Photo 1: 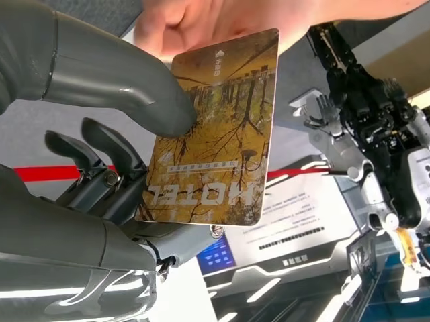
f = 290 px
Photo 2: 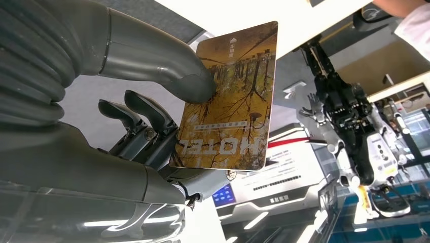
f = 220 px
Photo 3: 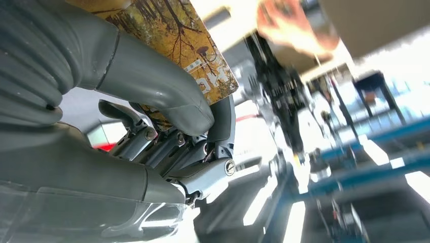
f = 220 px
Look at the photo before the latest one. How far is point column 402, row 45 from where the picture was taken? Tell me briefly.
Point column 402, row 45 sits about 2.44 m away.
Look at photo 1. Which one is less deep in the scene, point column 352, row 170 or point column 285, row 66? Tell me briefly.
Should be point column 352, row 170.
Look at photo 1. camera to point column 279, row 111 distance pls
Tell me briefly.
Depth: 3.58 m.
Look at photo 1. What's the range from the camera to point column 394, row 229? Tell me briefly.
That's 1.57 m.
